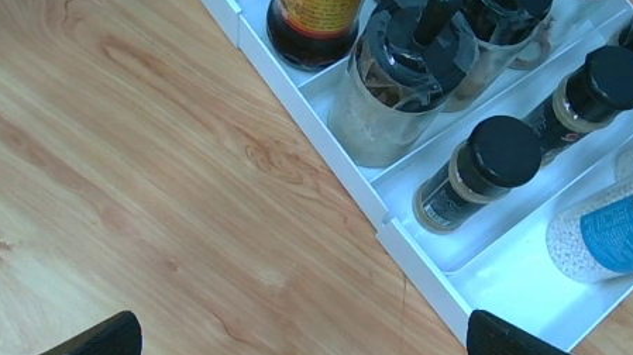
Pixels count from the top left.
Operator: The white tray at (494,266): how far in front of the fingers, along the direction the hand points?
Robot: In the gripper's forward direction, the gap from the tips to the white tray at (494,266) measures 165 mm.
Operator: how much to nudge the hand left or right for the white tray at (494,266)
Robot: Seen from the wrist camera, the white tray at (494,266) is offset from the fingertips by 134 mm to the right.
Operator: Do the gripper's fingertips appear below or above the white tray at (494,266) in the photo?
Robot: The gripper's fingertips appear below the white tray at (494,266) in the photo.
